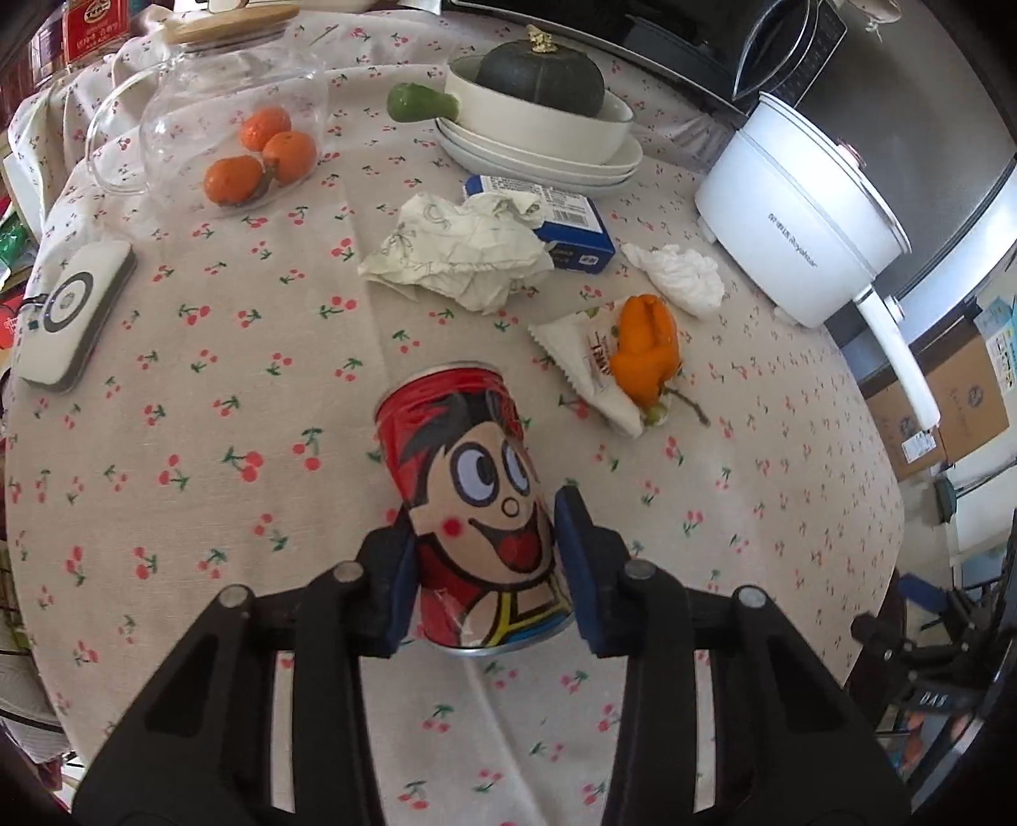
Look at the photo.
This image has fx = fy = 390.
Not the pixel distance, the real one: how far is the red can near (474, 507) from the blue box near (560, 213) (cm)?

20.3cm

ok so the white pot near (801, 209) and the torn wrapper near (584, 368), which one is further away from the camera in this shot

the white pot

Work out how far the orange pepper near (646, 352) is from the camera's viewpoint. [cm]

18.2cm

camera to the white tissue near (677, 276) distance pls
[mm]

232mm

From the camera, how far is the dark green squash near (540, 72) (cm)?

20.0cm

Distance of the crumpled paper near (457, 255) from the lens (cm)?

16.2cm

